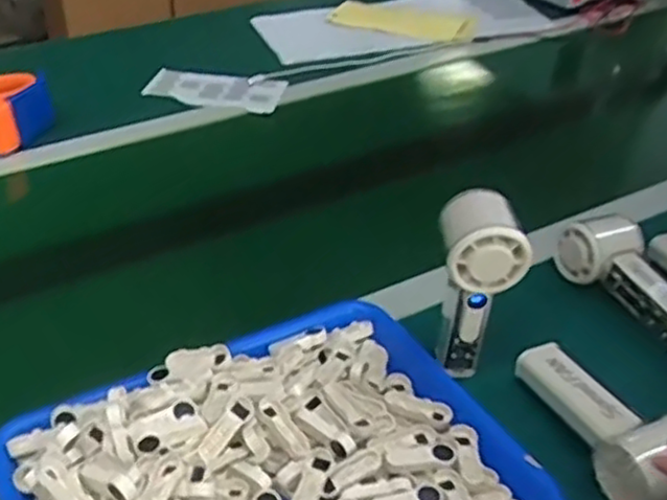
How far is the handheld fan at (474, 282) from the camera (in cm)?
56.5
